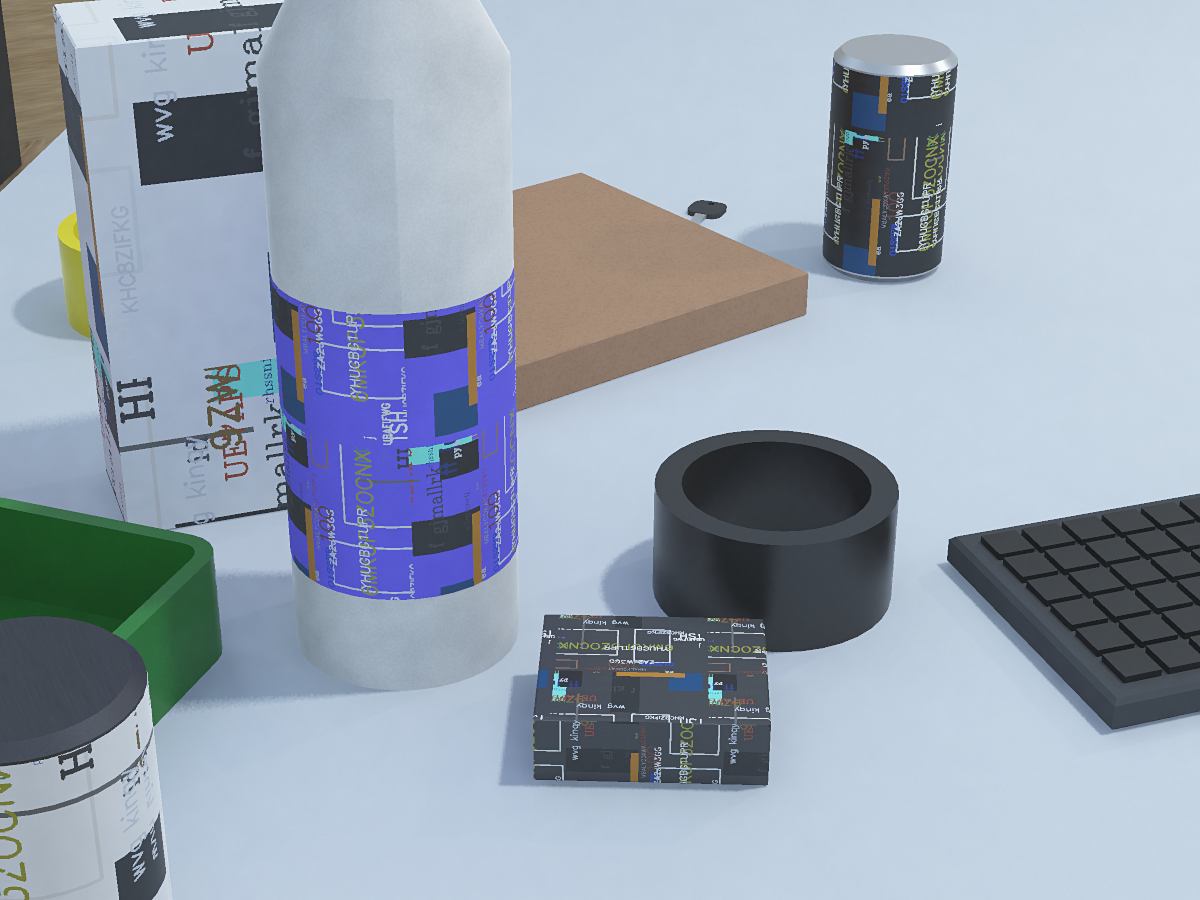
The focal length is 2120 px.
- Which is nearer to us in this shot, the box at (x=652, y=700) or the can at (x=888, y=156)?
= box
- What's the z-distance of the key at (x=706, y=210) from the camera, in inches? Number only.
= 49.0
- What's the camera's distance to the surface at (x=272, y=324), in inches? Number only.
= 34.8
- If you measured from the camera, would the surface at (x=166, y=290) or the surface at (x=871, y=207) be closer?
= surface at (x=166, y=290)
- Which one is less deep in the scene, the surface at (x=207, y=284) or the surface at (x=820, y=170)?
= surface at (x=207, y=284)
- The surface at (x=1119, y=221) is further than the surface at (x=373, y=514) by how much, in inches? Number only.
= 18.7
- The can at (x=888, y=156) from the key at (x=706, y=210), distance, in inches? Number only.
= 6.1
